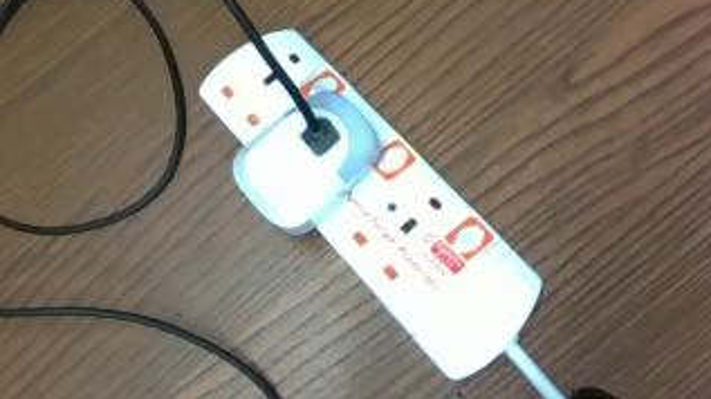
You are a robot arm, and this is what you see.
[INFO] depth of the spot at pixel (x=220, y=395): 39 cm
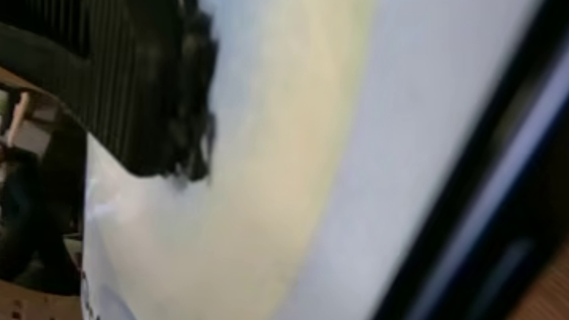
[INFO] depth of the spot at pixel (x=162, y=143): 6 cm
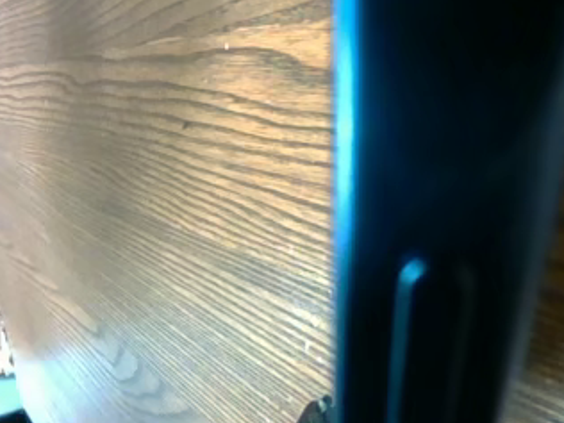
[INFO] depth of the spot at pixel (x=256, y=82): 18 cm
